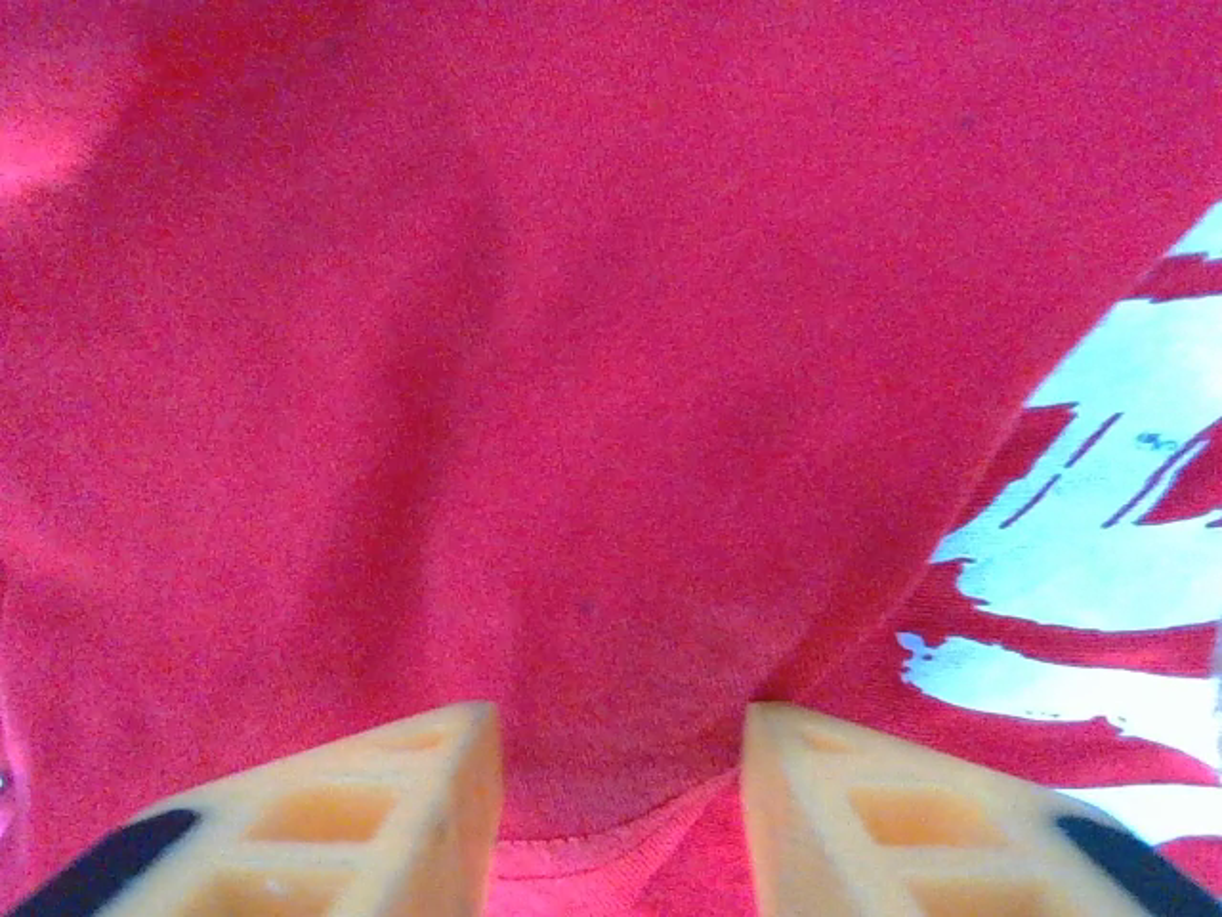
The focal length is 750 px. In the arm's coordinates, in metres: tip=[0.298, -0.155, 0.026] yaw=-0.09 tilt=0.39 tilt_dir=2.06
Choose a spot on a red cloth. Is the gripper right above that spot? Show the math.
Red cloth: at (562, 363)
Going straight down, the gripper lands at: (620, 689)
Offset right in the image ≈ -0.009 m
Offset up in the image ≈ 0.041 m
Image right, in the arm's axes = (cos(yaw), sin(yaw)) = (cos(-0.09), sin(-0.09)) = (0.996, -0.090)
Image up, in the arm's axes = (-sin(yaw), cos(yaw)) = (0.090, 0.996)
Move = offset right * image right + offset up * image up = -0.009 * (0.996, -0.090) + 0.041 * (0.090, 0.996) = (-0.005, 0.042) m
New position = tip + move = (0.298, -0.155) + (-0.005, 0.042) = (0.293, -0.113) m
Distance to move = sqrt((-0.005)^2 + 0.042^2) = 0.042 m
Lined up (within 0.02 m)? 0.042 >= 0.02, so no
